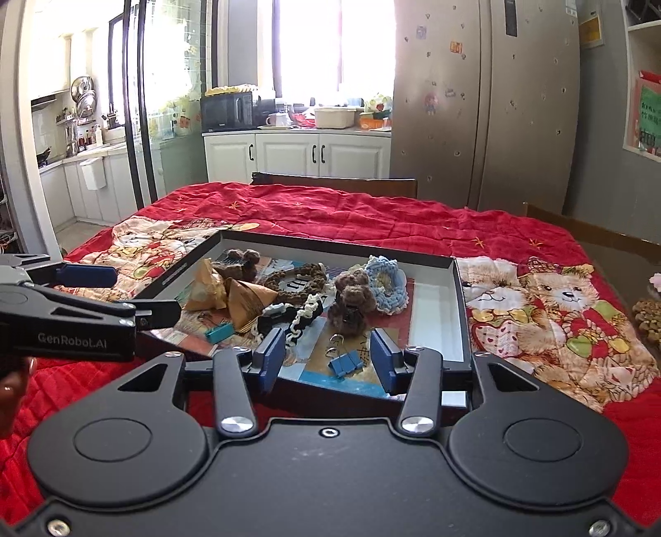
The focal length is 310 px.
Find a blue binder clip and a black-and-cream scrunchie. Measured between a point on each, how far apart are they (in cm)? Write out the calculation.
Blue binder clip: at (346, 364), depth ≈ 24.2 cm
Black-and-cream scrunchie: at (304, 316), depth ≈ 25.7 cm
Difference in the image plane ≈ 5.2 cm
Depth difference = 25.7 − 24.2 = 1.5 cm
Distance = √(difference in the image plane² + depth difference²) = √(5.2² + 1.5²) = 5.4 cm
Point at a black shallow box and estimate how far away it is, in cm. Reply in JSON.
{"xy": [462, 308], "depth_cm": 27.0}
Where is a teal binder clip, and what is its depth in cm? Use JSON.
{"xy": [219, 331], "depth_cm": 27.3}
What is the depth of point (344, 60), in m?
1.892
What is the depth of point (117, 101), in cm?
258.7
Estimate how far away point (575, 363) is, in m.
0.228
